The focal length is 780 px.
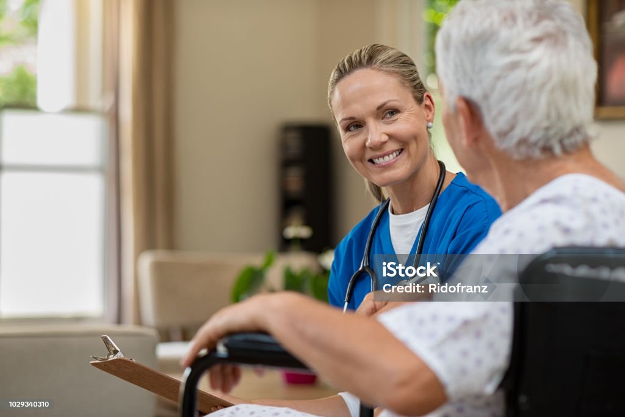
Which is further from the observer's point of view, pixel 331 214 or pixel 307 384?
pixel 331 214

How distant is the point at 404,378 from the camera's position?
78cm

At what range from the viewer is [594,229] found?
86 centimetres

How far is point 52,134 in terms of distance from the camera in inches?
217

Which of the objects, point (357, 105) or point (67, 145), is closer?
point (357, 105)

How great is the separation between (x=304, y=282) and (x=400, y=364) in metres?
2.91

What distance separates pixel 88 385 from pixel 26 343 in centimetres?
21

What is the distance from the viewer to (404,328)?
0.81 meters

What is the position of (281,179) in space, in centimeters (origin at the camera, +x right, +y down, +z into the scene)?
(-25, -23, 608)

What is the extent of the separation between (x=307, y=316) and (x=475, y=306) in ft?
0.59

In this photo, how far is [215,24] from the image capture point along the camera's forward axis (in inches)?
238

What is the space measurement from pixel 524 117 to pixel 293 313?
0.35m

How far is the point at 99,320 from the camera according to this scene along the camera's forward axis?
216 inches

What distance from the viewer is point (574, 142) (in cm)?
93

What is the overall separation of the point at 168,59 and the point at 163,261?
190cm

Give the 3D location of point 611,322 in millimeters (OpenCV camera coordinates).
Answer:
(314, 120, 816)

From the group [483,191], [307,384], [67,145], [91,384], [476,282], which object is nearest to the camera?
[476,282]

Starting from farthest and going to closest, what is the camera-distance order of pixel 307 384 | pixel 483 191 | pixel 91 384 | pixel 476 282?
pixel 307 384, pixel 91 384, pixel 483 191, pixel 476 282

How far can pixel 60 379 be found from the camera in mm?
2029

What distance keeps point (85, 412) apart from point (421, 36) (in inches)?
167

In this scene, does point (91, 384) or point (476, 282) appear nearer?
point (476, 282)

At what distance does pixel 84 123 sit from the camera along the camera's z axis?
5594mm

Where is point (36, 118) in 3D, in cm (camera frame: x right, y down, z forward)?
(-194, -63, 546)
